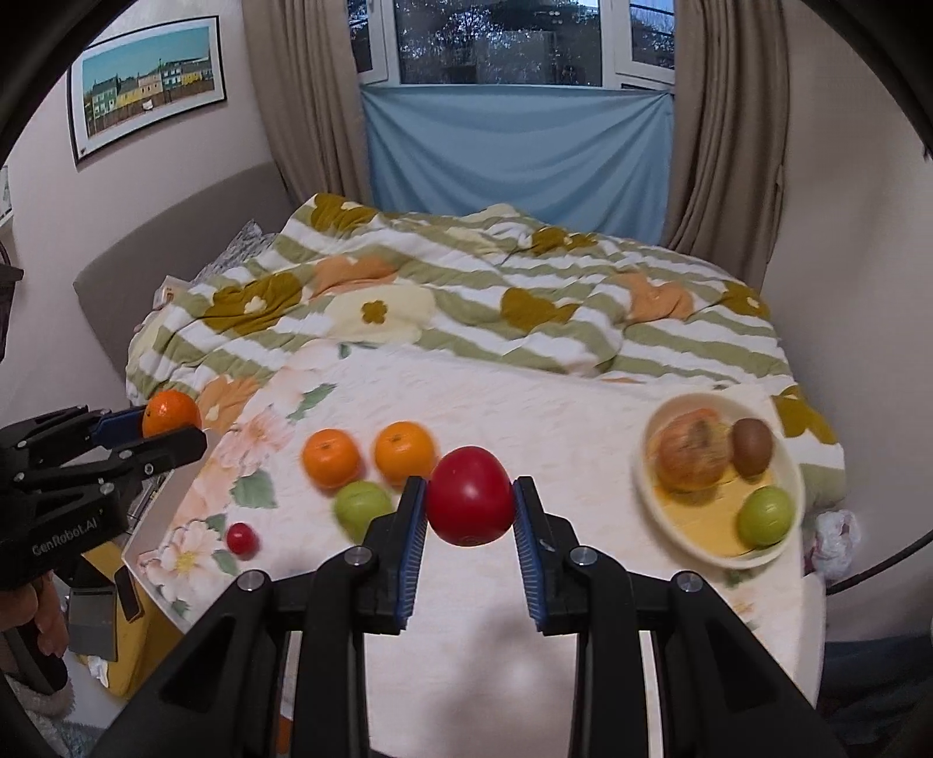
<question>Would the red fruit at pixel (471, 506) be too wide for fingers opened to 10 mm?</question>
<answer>yes</answer>
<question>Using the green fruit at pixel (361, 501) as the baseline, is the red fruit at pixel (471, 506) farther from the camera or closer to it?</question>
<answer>closer</answer>
